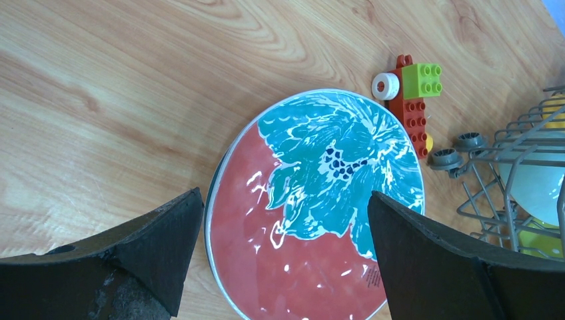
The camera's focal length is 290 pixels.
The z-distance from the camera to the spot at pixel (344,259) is 0.271 meters.
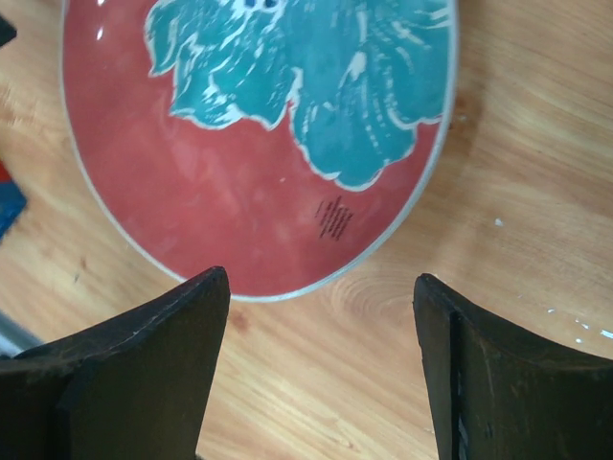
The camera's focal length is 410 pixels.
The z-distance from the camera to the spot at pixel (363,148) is 0.177 meters.
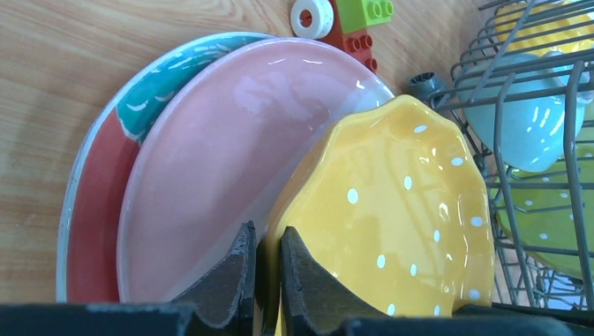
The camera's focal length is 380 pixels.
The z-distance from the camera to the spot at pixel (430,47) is 0.423 meters.
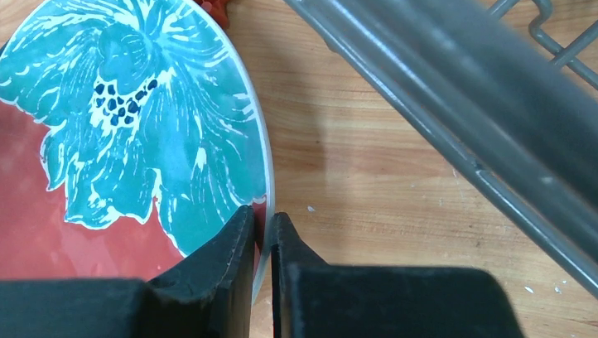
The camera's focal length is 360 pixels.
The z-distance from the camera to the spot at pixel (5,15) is 0.242 meters.
